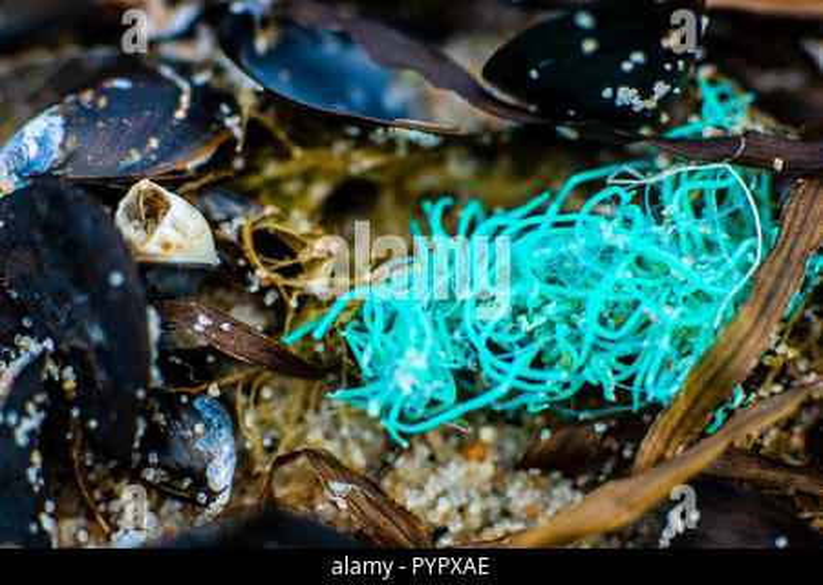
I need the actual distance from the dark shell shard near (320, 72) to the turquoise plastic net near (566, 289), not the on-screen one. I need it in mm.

About 57 mm

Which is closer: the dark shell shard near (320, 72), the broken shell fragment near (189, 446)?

The broken shell fragment

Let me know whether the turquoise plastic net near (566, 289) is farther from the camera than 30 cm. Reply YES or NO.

NO

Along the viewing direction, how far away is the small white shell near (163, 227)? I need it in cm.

About 12.7 cm

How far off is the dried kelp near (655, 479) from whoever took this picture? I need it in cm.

About 12.2 cm

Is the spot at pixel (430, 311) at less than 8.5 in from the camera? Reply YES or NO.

YES

